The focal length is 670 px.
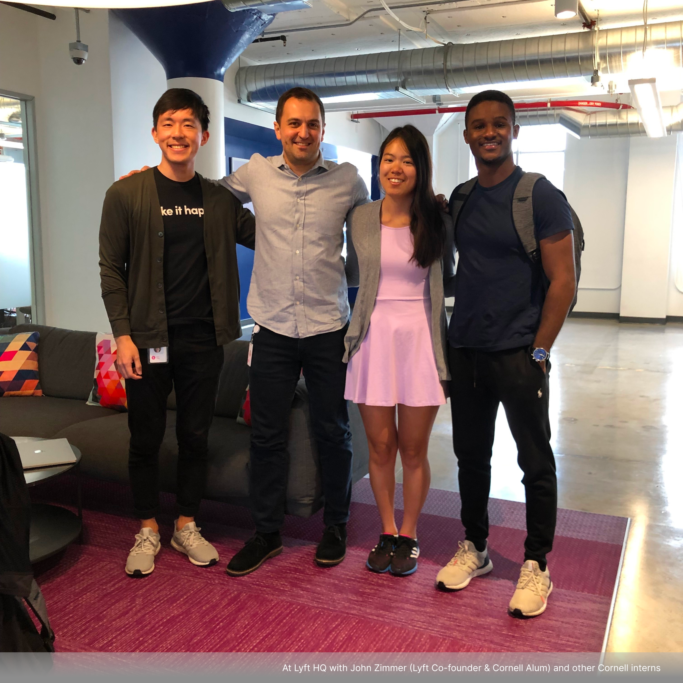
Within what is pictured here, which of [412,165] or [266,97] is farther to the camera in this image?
[266,97]

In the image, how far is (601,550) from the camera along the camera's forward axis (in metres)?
2.84

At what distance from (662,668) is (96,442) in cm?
239

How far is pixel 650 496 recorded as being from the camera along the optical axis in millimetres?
3562

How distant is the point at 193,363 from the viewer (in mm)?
2520

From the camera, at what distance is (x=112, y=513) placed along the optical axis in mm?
3143

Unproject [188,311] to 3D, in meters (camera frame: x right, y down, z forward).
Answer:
(-0.57, -0.11, 2.48)

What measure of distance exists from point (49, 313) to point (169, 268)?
4391 mm

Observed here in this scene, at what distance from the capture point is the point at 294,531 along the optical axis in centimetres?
297

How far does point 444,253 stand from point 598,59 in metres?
4.63

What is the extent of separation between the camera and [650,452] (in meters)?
4.35

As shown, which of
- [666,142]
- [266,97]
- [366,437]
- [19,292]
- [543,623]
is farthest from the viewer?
[666,142]

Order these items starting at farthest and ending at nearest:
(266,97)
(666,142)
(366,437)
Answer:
(666,142), (266,97), (366,437)

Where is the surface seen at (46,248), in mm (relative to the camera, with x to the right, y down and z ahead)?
(-2749, -866, 6227)

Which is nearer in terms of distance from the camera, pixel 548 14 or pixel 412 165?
pixel 412 165

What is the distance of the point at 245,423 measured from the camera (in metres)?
3.16

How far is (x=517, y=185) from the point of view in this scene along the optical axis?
7.08 ft

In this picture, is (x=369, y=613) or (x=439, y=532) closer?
(x=369, y=613)

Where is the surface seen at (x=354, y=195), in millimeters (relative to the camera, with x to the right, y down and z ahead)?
(47, -545, 2492)

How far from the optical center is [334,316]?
248 centimetres

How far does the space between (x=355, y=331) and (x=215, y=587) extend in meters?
1.07

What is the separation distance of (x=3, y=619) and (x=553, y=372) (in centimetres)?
606

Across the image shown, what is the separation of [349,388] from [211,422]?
0.70 m
